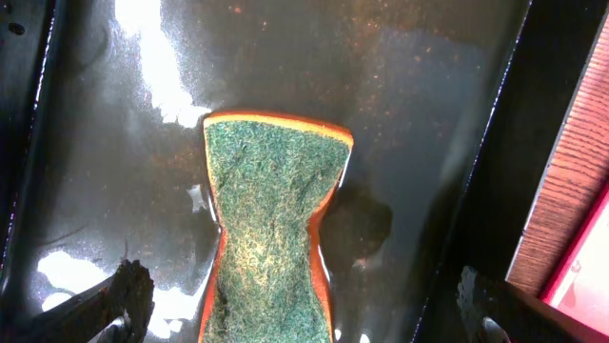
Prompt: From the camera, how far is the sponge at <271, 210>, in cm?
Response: roughly 11.7 cm

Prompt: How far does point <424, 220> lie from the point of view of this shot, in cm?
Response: roughly 14.1 cm

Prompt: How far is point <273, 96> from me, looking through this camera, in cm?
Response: roughly 13.1 cm

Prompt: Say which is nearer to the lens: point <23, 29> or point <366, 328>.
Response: point <23, 29>

